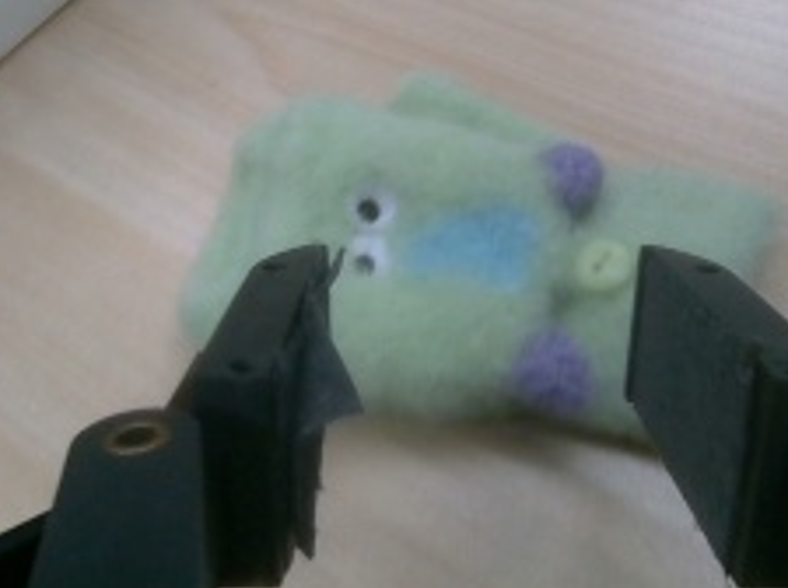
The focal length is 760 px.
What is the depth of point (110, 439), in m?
0.07
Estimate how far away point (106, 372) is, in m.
0.17
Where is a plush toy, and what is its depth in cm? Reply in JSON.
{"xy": [488, 225], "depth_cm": 14.7}
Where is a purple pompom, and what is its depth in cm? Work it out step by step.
Location: (576, 169)
Endpoints: (565, 145), (587, 211)
Span in pixels = sqrt((587 - 565)^2 + (211 - 145)^2) = 70 px
Physical span ≈ 1.4 cm
Depth = focal length * physical span / span in pixels = 760 * 1.4 / 70 = 15.2 cm
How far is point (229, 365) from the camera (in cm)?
7.3
